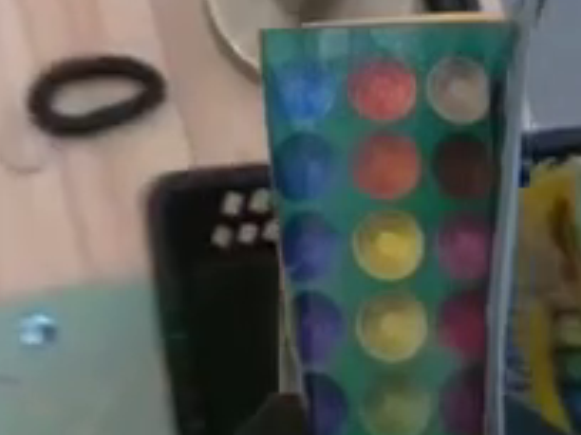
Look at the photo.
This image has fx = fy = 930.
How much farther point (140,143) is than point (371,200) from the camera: 32.7 centimeters.
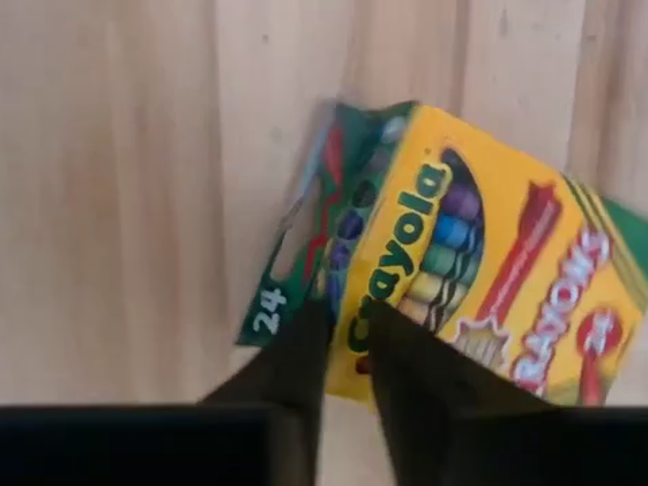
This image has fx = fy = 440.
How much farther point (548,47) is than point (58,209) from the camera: 3.3 centimeters.
